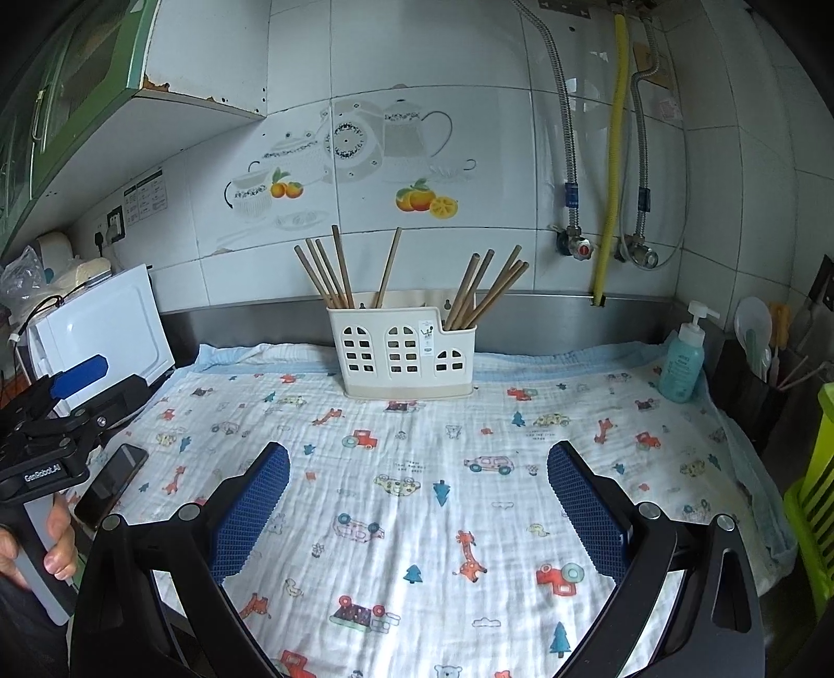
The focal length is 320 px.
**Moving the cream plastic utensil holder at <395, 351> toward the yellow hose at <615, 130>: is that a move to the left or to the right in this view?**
Right

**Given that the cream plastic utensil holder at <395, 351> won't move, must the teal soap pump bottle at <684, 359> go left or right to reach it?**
Left

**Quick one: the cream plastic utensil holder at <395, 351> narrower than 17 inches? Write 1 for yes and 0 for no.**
1

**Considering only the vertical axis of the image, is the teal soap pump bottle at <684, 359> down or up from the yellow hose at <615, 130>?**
Down

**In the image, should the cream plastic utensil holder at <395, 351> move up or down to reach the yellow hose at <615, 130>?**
Up

